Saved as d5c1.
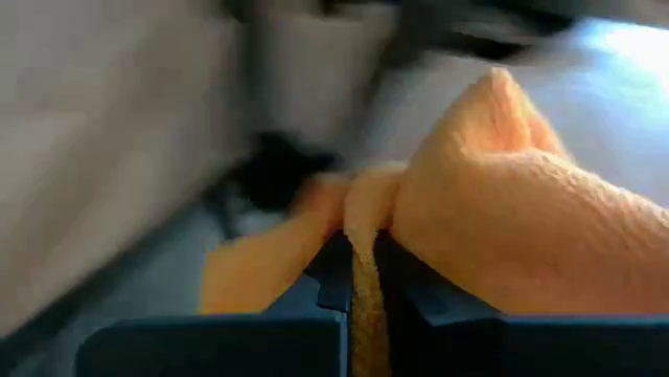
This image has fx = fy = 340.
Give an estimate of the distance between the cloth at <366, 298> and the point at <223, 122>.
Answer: Close to 106 millimetres.
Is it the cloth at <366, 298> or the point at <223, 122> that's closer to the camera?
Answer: The cloth at <366, 298> is in front.
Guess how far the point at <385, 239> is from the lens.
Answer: Roughly 98 millimetres.
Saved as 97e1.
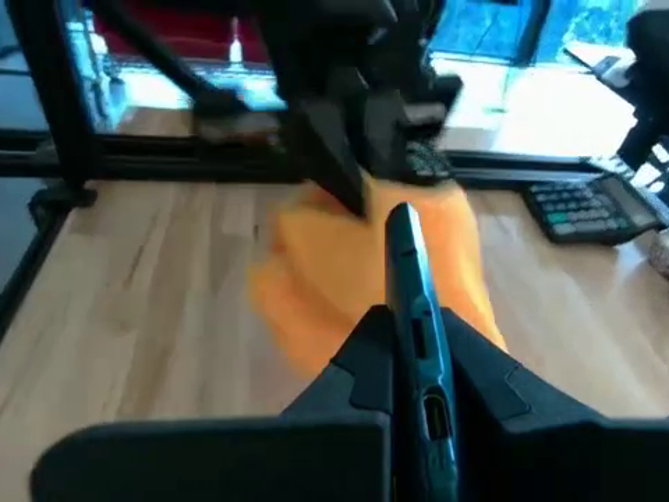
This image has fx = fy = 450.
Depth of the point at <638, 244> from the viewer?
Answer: Approximately 552 millimetres.
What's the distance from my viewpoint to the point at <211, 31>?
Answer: 2130 millimetres from the camera.
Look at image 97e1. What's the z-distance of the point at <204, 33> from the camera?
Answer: The depth is 2122 millimetres.
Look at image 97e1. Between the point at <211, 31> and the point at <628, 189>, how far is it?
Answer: Roughly 2043 millimetres in a straight line.
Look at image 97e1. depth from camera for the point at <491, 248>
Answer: I'd say 520 millimetres.
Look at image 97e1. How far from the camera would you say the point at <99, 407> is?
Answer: Roughly 344 millimetres from the viewpoint.
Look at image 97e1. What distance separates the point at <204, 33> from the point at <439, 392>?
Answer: ~2368 millimetres
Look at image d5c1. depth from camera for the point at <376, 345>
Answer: Its depth is about 79 millimetres.
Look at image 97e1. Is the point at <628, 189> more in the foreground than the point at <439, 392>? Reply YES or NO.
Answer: NO
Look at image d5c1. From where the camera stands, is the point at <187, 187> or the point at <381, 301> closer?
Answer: The point at <381, 301> sits closer.
